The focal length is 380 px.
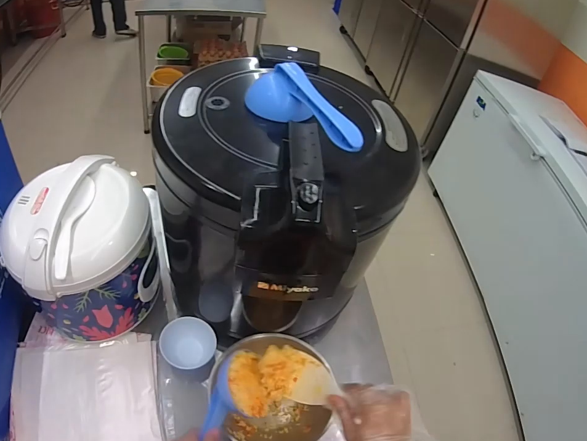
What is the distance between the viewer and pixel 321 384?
17.72 inches

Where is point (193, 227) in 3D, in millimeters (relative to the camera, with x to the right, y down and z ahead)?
(-134, 9, 499)

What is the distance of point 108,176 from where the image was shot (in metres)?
0.546

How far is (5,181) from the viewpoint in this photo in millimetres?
496

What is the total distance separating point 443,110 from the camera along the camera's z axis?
208.9cm

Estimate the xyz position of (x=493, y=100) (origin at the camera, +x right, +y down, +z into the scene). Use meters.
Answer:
(1.027, -0.628, 1.679)

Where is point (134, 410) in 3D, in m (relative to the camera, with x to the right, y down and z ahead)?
(-0.254, 0.304, 0.514)

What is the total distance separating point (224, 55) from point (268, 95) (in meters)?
1.801

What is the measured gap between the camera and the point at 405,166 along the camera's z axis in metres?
0.484

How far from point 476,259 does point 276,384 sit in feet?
5.384

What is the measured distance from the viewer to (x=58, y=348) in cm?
55.3

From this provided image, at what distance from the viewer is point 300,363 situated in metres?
0.478

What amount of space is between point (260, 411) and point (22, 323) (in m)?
0.464

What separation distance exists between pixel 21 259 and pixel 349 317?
2.020 ft

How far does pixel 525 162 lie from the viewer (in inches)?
57.34

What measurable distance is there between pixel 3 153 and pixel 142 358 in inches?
16.86

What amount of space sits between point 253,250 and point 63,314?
0.306m

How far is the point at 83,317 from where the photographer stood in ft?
1.605
